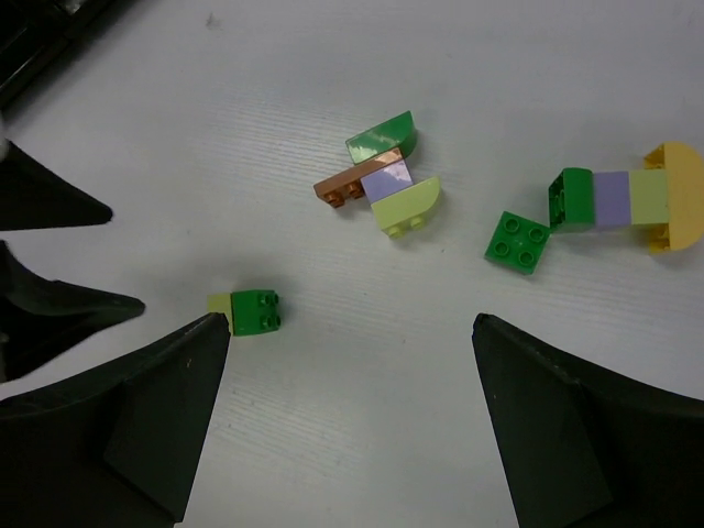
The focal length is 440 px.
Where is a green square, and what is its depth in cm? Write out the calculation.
Location: (519, 239)
Opposite edges: (494, 233), (541, 252)
Apparent size = √((541 - 494)² + (252 - 233)²) = 51 px
True size ≈ 3.1 cm
Distance from the camera = focal length · true size / apparent size = 440 · 3.1 / 51 = 26.7 cm
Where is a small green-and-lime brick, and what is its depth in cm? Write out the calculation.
Location: (255, 307)
Opposite edges: (233, 314), (276, 311)
Apparent size = √((276 - 233)² + (314 - 311)²) = 43 px
True size ≈ 3.1 cm
Distance from the camera = focal length · true size / apparent size = 440 · 3.1 / 43 = 31.7 cm
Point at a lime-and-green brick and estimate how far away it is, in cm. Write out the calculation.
Location: (649, 209)
Opposite edges: (647, 169), (650, 225)
Apparent size = √((650 - 647)² + (225 - 169)²) = 56 px
True size ≈ 3.2 cm
Distance from the camera = focal length · true size / apparent size = 440 · 3.2 / 56 = 25.1 cm
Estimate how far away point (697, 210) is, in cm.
23.7
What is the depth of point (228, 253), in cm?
34.4
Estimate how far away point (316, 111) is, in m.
0.332
